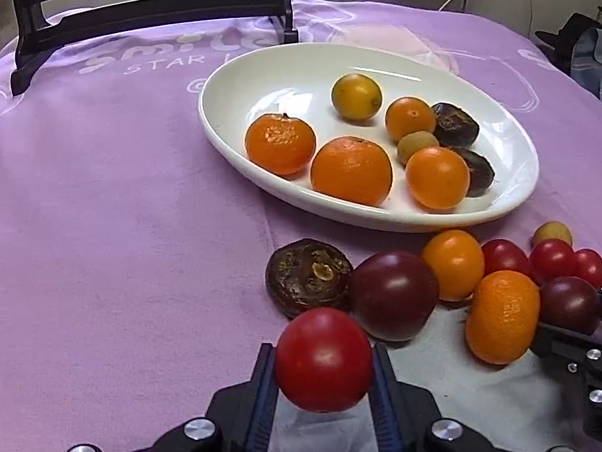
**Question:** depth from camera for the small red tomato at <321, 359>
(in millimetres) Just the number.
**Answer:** 101

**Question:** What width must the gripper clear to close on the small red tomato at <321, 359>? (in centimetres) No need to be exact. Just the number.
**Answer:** 3

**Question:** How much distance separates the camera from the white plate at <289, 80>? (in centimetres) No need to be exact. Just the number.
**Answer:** 32

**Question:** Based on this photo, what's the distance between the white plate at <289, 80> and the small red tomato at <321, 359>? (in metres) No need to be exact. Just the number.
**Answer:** 0.29

